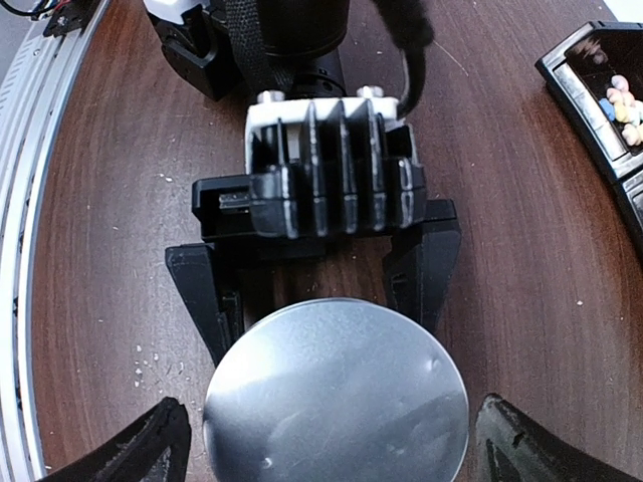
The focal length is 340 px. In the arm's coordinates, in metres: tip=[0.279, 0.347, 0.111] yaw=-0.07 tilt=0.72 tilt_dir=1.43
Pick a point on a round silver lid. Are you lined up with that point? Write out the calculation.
Round silver lid: pixel (336, 391)
Going straight down, the gripper lands at: (332, 421)
Gap right in the picture ≈ 0.001 m
Gap up in the picture ≈ 0.010 m
Picture right, in the arm's axes = (cos(yaw), sin(yaw)) = (cos(-0.07), sin(-0.07)) = (0.998, -0.070)
Picture up, in the arm's axes = (-sin(yaw), cos(yaw)) = (0.070, 0.998)
Move = gap right × picture right + gap up × picture up = 0.001 × (0.998, -0.070) + 0.010 × (0.070, 0.998) = (0.002, 0.010) m
New position = tip + move = (0.279, 0.347) + (0.002, 0.010) = (0.281, 0.357) m
Length of the move = √(0.002² + 0.010²) = 0.010 m
Lined up (within 0.02 m)? 0.010 < 0.02, so yes
